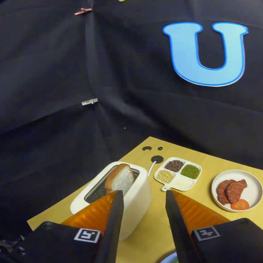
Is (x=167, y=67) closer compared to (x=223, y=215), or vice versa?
(x=223, y=215)

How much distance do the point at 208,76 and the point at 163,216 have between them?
591mm

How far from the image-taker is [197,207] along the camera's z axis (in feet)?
0.32

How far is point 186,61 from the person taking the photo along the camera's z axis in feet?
1.66

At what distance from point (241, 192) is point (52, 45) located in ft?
3.65

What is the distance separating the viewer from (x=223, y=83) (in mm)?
455

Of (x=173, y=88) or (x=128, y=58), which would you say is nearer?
(x=173, y=88)

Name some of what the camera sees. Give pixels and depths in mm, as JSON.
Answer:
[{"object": "toaster", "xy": [136, 195], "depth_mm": 321}, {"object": "white plate", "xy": [250, 184], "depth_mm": 391}]

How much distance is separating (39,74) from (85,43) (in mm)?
344

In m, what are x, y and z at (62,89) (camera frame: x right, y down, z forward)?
(-0.370, -0.256, 0.706)

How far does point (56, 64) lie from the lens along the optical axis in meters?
0.63

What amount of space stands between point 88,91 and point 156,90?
40.1cm

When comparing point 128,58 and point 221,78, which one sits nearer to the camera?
point 221,78

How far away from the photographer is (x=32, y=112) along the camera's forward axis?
618 millimetres

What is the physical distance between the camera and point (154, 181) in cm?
53.8

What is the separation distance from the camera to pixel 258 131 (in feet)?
1.43

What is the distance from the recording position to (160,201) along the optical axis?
17.62 inches

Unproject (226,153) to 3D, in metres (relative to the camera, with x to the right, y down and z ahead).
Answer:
(0.437, 0.114, 0.585)
